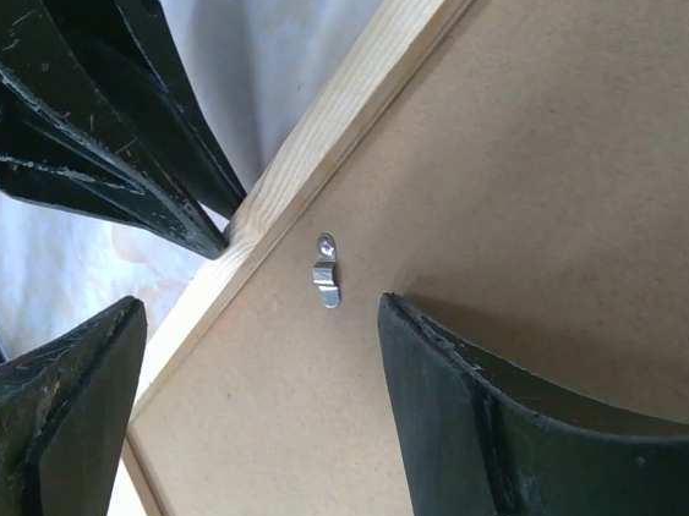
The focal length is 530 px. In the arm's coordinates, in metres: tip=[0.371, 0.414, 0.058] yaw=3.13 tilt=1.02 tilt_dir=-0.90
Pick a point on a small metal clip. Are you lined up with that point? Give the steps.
Small metal clip: at (324, 269)
Spot straight below the gripper: (322, 290)
Offset right in the picture ≈ 0.001 m
Offset up in the picture ≈ 0.007 m
Picture right, in the arm's axes = (cos(yaw), sin(yaw)) = (cos(3.13), sin(3.13)) = (-1.000, 0.012)
Picture up, in the arm's axes = (-sin(yaw), cos(yaw)) = (-0.012, -1.000)
Move = offset right × picture right + offset up × picture up = 0.001 × (-1.000, 0.012) + 0.007 × (-0.012, -1.000) = (-0.001, -0.007) m
New position = tip + move = (0.371, 0.414) + (-0.001, -0.007) = (0.370, 0.407) m
Length of the move = √((-0.001)² + (-0.007)²) = 0.007 m
Lined up (within 0.02 m)? 0.007 < 0.02, so yes
